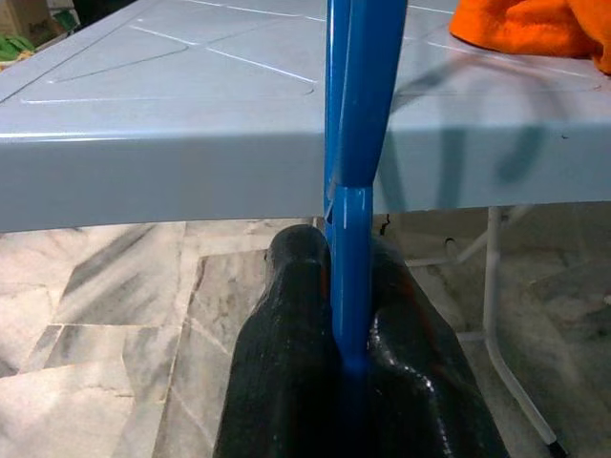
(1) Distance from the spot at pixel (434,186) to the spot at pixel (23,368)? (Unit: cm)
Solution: 108.5
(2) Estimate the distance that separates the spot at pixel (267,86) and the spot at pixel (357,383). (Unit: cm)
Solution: 15.7
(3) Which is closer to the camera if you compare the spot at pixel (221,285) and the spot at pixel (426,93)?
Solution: spot at pixel (426,93)
